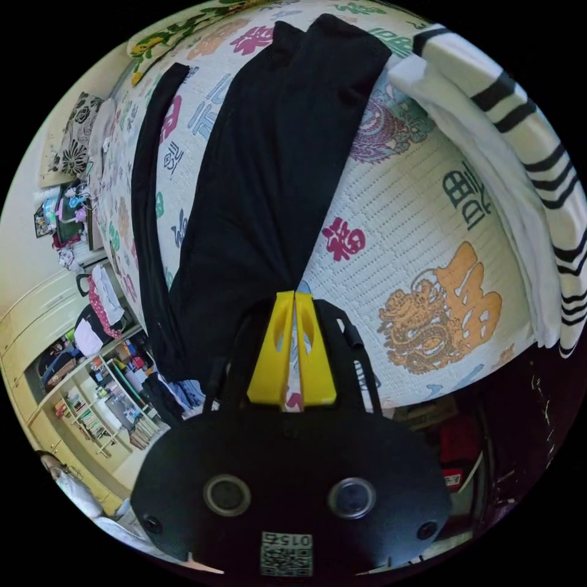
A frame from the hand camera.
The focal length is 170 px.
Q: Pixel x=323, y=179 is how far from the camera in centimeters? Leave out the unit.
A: 14.5
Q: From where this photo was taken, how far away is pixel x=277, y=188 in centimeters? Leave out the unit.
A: 16.5
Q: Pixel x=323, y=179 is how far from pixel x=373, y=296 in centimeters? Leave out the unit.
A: 13.3
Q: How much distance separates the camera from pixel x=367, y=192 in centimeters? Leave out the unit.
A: 13.9
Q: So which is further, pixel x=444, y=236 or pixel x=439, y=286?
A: pixel x=439, y=286
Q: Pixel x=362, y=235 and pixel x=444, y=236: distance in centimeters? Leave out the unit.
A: 8.7
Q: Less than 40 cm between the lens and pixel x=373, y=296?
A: Yes.
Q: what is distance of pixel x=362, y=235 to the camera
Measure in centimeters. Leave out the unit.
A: 15.9
